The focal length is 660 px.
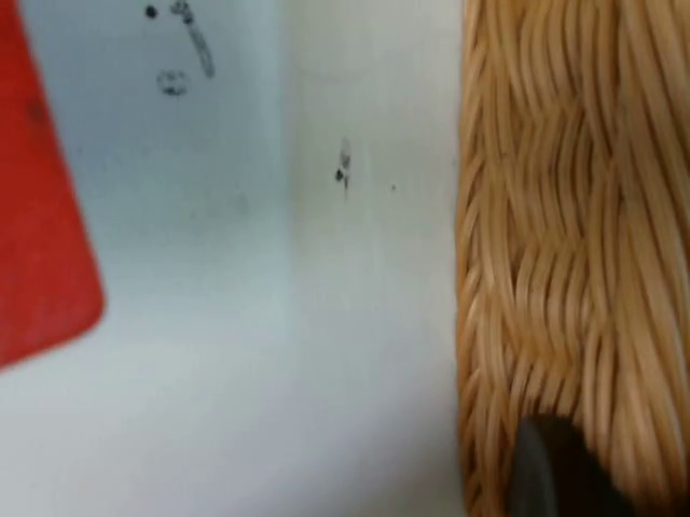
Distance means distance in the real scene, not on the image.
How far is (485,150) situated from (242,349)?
7.0cm

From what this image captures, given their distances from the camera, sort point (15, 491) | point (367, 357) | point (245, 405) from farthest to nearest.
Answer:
1. point (367, 357)
2. point (245, 405)
3. point (15, 491)

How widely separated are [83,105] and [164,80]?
14 mm

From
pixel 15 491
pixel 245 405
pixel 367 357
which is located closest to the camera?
pixel 15 491

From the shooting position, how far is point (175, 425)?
0.369 ft

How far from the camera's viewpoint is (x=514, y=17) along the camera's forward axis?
137 mm

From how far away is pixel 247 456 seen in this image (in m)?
0.122

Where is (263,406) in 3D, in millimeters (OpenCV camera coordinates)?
(-16, 26, 125)

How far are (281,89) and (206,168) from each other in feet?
0.069

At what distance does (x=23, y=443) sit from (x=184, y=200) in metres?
0.045

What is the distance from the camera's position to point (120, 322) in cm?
10.5

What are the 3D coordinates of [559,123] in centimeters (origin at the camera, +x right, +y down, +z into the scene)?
(4.0, -2.8, 12.8)

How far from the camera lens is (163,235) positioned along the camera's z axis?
0.361 feet

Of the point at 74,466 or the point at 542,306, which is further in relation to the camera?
the point at 542,306

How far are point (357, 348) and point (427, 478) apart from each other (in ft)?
0.126

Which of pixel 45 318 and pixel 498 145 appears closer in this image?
pixel 45 318

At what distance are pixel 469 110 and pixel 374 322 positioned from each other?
0.054m

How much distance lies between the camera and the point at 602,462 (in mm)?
107

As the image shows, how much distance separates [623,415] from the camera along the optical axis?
102 mm

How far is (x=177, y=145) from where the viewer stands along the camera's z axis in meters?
0.111

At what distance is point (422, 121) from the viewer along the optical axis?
0.491 ft

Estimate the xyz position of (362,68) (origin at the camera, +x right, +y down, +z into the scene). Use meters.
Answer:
(0.003, -0.041, 0.135)
